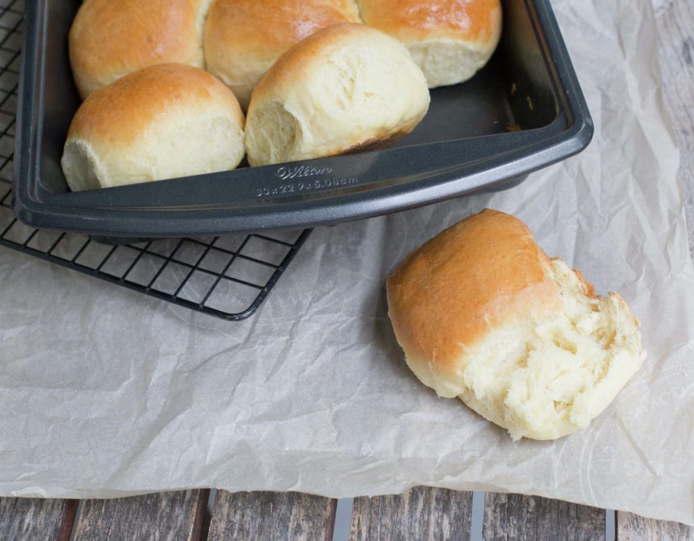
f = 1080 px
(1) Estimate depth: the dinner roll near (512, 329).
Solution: 45.4 centimeters
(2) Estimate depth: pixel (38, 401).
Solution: 47.7 centimeters
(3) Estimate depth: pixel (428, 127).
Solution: 52.7 centimeters
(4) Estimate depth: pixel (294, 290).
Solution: 51.3 centimeters
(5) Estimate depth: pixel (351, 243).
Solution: 52.9 centimeters
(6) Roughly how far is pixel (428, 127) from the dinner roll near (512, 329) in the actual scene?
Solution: 12.3 centimeters
